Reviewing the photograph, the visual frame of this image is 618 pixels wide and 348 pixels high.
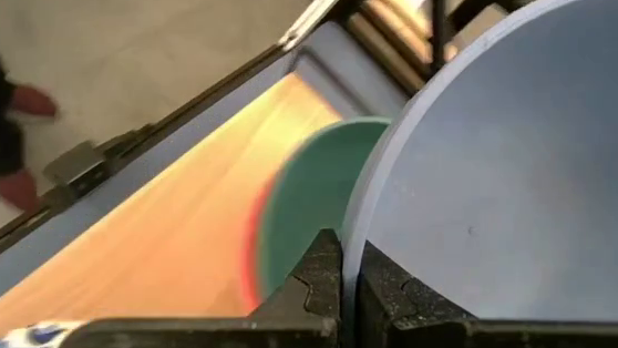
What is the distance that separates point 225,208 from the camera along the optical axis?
26.2 cm

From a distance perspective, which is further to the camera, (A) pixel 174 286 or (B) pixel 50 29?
(B) pixel 50 29

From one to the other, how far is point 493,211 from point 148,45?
1.54 m

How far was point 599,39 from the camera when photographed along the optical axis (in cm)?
11.0

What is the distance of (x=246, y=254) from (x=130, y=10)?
1517 millimetres

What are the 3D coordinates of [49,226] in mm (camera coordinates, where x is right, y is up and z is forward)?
(-248, -50, 337)

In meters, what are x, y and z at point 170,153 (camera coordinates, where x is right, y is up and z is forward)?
(-0.158, 0.023, 0.407)

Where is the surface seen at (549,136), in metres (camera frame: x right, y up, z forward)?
(0.087, 0.013, 0.129)

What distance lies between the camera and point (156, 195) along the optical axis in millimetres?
247

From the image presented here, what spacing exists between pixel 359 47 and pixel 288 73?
30.0 cm

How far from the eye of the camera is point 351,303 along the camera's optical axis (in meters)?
0.08

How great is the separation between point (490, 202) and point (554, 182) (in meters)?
0.03

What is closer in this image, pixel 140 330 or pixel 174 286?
pixel 140 330

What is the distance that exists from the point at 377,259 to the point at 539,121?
88mm

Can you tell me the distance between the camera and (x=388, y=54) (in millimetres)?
583

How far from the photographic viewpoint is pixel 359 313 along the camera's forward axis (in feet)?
0.25

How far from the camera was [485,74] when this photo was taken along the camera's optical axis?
0.11 meters

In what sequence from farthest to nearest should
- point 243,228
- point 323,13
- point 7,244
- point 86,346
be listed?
point 323,13
point 7,244
point 243,228
point 86,346

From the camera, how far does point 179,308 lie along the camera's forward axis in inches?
8.99

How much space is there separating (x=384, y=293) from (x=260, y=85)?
45.3 cm

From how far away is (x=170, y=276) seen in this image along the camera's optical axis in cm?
23.3

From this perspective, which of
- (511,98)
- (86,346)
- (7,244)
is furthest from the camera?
(7,244)

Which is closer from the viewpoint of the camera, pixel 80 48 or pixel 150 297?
pixel 150 297
